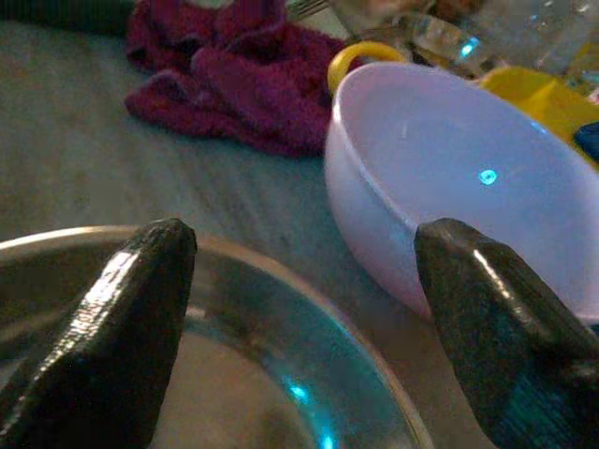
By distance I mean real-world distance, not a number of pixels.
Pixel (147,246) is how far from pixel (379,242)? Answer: approximately 79 millimetres
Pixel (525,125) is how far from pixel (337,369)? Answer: approximately 164 millimetres
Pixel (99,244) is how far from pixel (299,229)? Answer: approximately 91 millimetres
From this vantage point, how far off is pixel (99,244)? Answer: approximately 120 millimetres
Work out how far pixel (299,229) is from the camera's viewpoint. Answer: approximately 185 millimetres
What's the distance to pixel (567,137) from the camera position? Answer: approximately 221 millimetres
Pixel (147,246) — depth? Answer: approximately 77 millimetres
